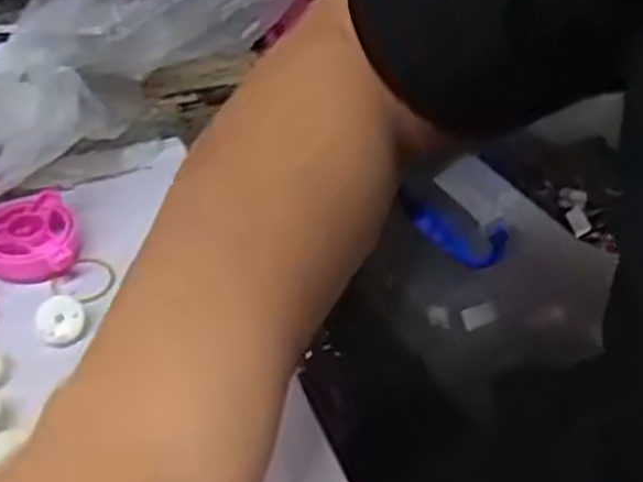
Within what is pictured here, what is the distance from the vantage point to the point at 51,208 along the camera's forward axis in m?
0.412

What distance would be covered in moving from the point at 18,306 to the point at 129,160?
0.403ft

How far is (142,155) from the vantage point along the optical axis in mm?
466

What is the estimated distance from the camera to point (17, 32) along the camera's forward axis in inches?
16.54

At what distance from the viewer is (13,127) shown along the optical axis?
40.3cm

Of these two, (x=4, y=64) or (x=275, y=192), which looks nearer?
(x=275, y=192)

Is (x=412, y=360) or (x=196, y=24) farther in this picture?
(x=412, y=360)

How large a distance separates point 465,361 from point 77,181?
0.407 metres

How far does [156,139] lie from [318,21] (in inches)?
7.08

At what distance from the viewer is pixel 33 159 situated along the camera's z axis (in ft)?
1.229

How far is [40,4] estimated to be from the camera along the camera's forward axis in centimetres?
41.2

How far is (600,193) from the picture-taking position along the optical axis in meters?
0.908

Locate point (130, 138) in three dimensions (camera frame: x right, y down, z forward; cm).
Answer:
(-11.3, -6.1, 47.3)

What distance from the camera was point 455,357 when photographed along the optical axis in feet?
2.416

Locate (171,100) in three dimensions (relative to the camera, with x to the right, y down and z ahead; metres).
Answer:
(-0.093, -0.086, 0.494)

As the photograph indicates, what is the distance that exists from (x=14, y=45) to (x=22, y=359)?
172 millimetres

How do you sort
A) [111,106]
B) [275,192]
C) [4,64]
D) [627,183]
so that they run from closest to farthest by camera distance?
[275,192], [4,64], [111,106], [627,183]

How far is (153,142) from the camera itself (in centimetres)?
47.6

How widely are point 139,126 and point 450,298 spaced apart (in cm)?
42.9

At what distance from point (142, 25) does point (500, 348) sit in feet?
1.445

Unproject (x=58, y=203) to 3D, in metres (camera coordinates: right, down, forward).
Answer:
(-0.137, -0.020, 0.418)

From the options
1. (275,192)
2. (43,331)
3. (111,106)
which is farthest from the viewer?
(111,106)

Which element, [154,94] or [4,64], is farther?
[154,94]
